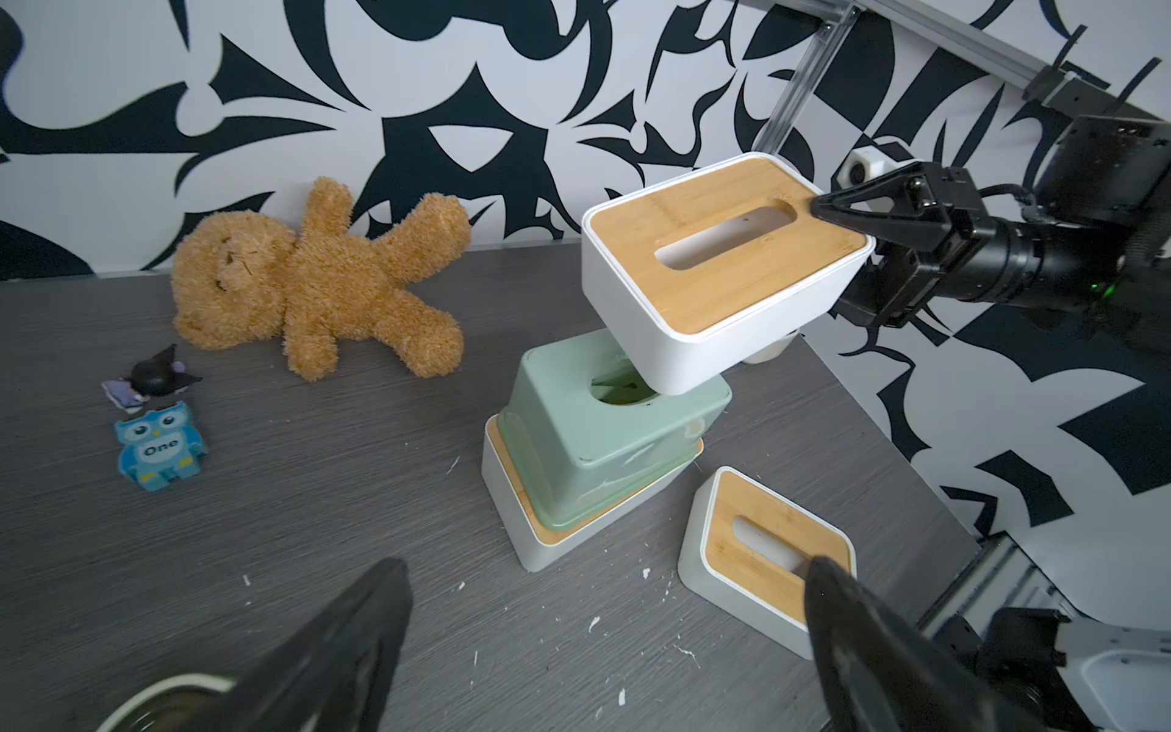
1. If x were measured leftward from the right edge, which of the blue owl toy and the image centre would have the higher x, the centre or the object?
the object
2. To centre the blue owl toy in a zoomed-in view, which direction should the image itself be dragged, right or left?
right
